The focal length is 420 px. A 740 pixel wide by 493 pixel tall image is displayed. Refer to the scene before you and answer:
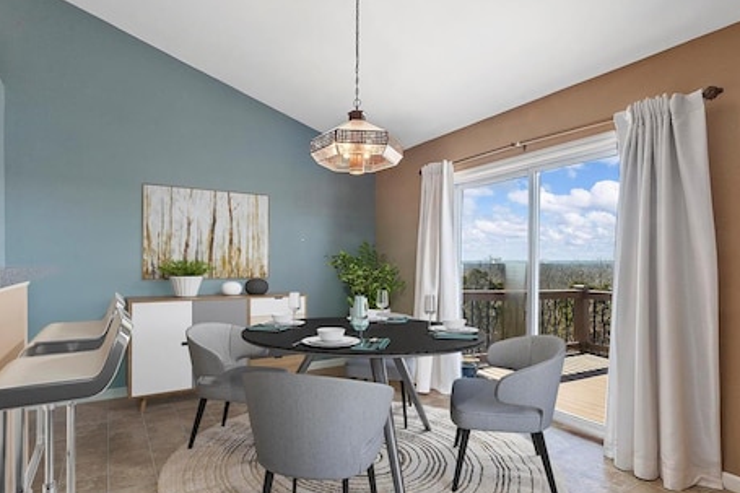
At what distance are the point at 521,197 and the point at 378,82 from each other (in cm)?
156

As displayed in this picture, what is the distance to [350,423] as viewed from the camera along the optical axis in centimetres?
159

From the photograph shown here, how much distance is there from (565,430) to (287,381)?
243 centimetres

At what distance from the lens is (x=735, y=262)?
2.28 meters

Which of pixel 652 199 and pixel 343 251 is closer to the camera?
pixel 652 199

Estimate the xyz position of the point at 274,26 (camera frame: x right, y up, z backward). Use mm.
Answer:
(-725, 1643, -3198)

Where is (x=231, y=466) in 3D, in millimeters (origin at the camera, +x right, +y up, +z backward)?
(-811, -1290, -2375)

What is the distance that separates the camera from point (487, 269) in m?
3.96

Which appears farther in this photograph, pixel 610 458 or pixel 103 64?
pixel 103 64

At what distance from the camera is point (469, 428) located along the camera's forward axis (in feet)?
6.87

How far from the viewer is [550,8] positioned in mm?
2475

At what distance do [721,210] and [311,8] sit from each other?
279 cm

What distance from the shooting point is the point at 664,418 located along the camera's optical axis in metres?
2.31

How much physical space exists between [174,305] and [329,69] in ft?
7.88

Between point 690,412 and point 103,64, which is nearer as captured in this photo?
point 690,412

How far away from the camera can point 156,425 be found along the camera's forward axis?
3.02 m

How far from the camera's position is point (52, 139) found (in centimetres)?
348

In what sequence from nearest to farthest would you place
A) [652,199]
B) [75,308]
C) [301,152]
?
[652,199] < [75,308] < [301,152]

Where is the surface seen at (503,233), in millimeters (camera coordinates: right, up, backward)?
(1200, 108, -3793)

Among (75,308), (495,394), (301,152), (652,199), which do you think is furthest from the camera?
(301,152)

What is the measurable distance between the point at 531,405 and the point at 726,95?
1996mm

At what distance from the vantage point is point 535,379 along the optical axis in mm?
2063

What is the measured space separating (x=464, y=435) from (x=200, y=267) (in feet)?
9.08
